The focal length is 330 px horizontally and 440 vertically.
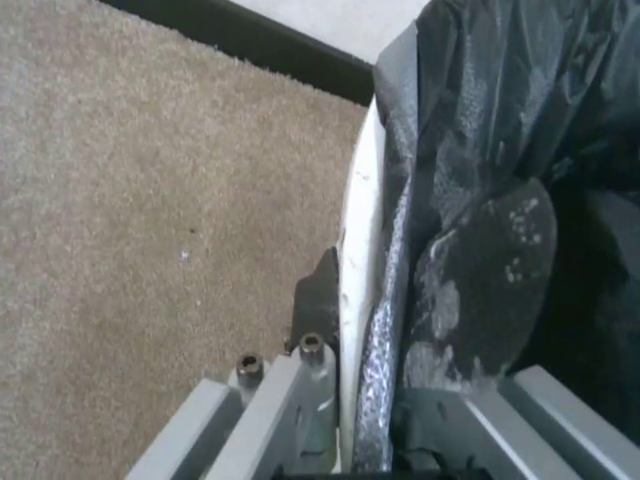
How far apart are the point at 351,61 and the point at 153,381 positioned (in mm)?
370

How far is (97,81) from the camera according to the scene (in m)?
0.356

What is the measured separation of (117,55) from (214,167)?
0.491 feet

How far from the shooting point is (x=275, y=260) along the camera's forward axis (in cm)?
36.9

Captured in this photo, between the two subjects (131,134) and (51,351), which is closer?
(51,351)

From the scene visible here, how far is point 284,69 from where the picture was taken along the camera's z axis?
44.4cm

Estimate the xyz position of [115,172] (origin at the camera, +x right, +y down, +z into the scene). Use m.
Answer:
(-0.213, -0.055, 0.336)

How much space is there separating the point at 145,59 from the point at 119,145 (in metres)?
0.094

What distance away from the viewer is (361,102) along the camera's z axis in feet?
1.570

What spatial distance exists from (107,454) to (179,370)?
0.227 feet

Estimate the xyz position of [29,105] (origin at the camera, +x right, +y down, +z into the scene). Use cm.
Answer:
(-29.3, -10.4, 32.5)

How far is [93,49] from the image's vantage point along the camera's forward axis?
0.366 meters

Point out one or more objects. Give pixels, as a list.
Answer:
- trash bin (358, 267)

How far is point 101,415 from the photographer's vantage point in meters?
0.266

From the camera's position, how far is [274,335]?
0.341 metres

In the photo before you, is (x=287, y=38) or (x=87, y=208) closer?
(x=87, y=208)

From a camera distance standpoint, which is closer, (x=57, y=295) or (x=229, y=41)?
(x=57, y=295)

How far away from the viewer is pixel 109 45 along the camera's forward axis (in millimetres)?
373
